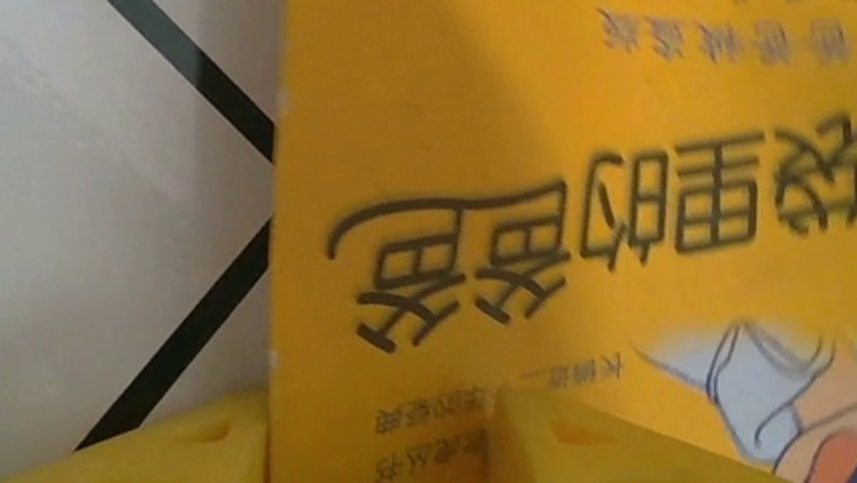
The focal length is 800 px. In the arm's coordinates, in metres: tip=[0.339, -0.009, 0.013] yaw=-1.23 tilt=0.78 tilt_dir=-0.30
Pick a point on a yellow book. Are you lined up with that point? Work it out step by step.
Yellow book: at (604, 59)
Spot straight below the gripper: (392, 431)
Offset right in the image ~ 0.025 m
Offset up in the image ~ 0.045 m
Image right, in the arm's axes = (cos(yaw), sin(yaw)) = (cos(-1.23), sin(-1.23)) = (0.334, -0.942)
Image up, in the arm's axes = (-sin(yaw), cos(yaw)) = (0.942, 0.334)
Move = offset right * image right + offset up * image up = 0.025 * (0.334, -0.942) + 0.045 * (0.942, 0.334) = (0.051, -0.009) m
Goal = tip + move = (0.339, -0.009) + (0.051, -0.009) = (0.390, -0.018) m
Distance to move = sqrt(0.051**2 + (-0.009)**2) = 0.052 m
Lined up (within 0.02 m)? 0.052 >= 0.02, so no
